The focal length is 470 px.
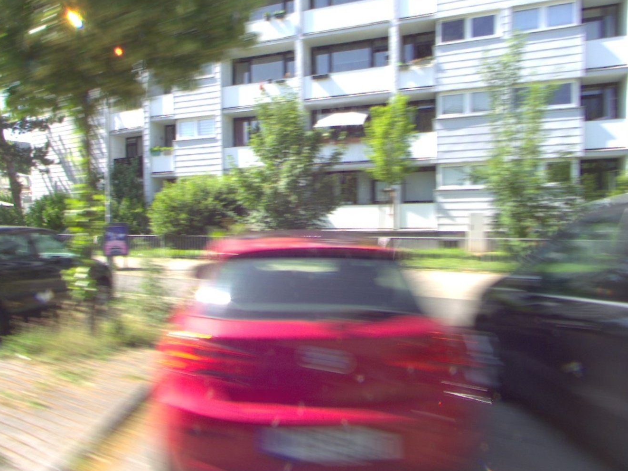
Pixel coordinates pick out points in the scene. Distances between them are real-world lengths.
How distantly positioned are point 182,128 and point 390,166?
1145cm

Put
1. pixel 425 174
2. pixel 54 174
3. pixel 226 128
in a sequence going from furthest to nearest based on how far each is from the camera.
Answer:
pixel 54 174, pixel 226 128, pixel 425 174

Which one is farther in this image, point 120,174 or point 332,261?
point 120,174

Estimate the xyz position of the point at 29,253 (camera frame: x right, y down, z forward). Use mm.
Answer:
(-4170, 253, 6530)

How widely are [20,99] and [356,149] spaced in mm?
15686

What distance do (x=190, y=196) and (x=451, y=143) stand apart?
32.5ft

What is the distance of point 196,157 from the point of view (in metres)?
21.4

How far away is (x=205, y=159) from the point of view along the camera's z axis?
21.2m

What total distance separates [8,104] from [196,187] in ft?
39.3

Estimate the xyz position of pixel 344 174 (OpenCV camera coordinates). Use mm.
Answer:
(1430, -2785, 22333)

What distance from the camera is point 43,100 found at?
4883 mm

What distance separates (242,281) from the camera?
2789 mm

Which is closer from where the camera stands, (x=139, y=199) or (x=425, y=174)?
(x=425, y=174)

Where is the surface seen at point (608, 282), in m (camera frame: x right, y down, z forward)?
(1.66, 0.25, 2.78)

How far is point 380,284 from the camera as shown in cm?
253

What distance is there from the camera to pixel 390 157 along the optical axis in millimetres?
14404

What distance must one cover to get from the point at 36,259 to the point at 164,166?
16.5 metres

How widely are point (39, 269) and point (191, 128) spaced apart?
1629 cm

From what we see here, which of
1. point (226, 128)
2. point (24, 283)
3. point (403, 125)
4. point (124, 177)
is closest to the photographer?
point (24, 283)

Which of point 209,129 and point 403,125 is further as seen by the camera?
point 209,129

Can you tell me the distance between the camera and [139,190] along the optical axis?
856 inches

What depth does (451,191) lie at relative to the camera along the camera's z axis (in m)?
18.1

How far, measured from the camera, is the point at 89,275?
5.29 m
